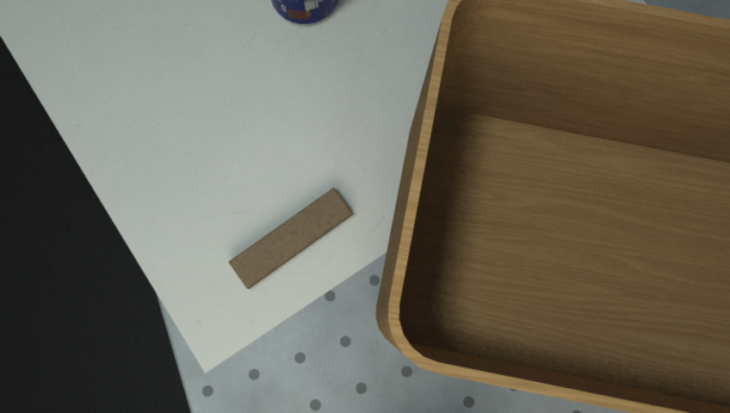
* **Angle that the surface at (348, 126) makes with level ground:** 0 deg
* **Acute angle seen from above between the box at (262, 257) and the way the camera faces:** 50 deg
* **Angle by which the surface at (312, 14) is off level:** 90 deg
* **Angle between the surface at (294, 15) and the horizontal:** 90 deg
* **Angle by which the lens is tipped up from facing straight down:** 10 deg
